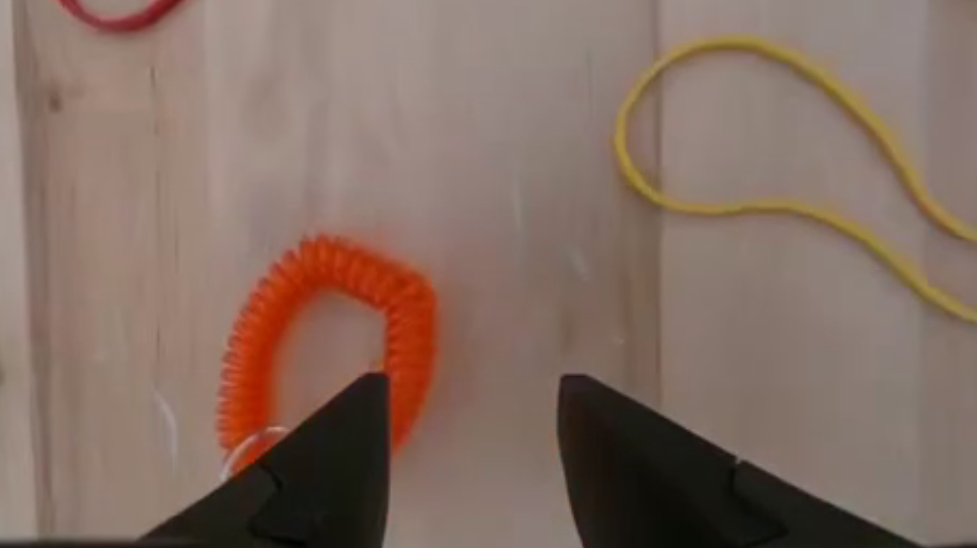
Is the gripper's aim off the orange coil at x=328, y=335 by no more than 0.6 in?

No.

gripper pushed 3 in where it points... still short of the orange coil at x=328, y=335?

No.

